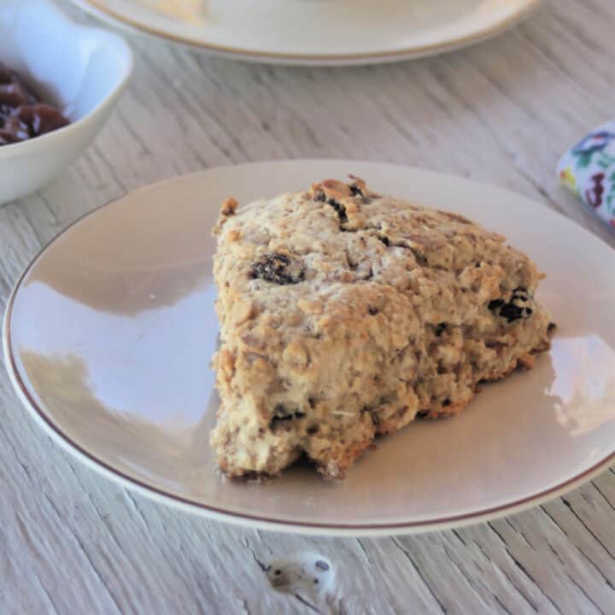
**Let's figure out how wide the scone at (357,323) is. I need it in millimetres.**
I'd estimate 86 millimeters.

